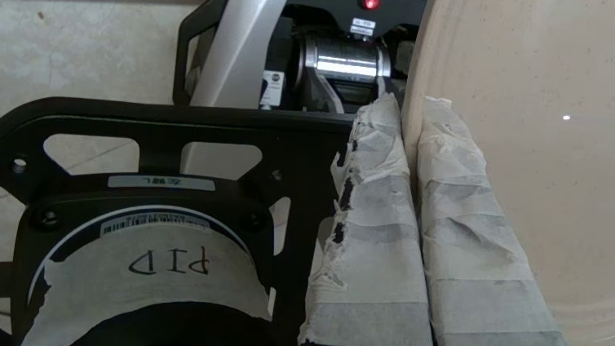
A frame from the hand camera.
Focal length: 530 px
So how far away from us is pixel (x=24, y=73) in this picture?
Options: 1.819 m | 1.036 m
1.036 m
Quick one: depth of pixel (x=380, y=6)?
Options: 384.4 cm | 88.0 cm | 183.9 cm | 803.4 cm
88.0 cm
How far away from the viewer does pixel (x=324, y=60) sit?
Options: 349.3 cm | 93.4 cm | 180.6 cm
93.4 cm
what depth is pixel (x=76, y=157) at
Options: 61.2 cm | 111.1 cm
111.1 cm
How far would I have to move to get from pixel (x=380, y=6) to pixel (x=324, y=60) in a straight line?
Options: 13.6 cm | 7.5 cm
13.6 cm
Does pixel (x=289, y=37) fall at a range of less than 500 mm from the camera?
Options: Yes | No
No
